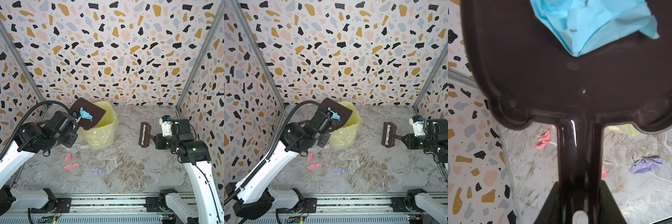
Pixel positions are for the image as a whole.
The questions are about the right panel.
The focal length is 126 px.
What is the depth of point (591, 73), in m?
0.080
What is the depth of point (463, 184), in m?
0.410
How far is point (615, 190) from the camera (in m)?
0.375
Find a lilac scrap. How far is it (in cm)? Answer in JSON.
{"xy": [646, 164], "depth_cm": 35.5}
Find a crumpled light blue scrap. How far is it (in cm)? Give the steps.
Location: (595, 23)
Endpoints: (548, 28), (657, 28)
Span in pixels = 657 − 548 = 109 px
Actual span ≈ 6.2 cm
Depth = focal length × actual span ÷ span in pixels = 126 × 6.2 ÷ 109 = 7.2 cm
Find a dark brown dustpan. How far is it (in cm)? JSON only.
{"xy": [576, 81], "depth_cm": 8.0}
